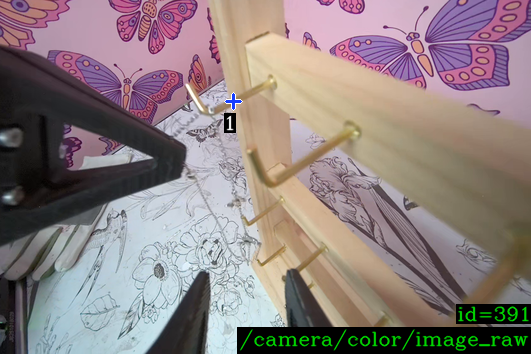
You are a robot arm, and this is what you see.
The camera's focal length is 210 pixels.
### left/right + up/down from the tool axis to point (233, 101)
left by 0.008 m / up by 0.066 m

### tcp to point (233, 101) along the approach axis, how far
0.044 m

